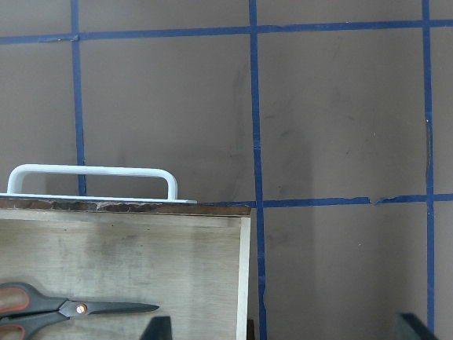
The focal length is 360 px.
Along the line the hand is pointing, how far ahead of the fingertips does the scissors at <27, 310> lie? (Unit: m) Approx. 0.202 m.
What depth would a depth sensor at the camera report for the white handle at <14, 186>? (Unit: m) Approx. 0.360 m.
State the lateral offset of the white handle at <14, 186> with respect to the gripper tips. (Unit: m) 0.250 m left.
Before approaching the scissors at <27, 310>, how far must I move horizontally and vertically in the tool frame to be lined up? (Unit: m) 0.243 m left, then 0.085 m down.
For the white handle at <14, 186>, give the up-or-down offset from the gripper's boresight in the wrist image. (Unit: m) 0.042 m up.
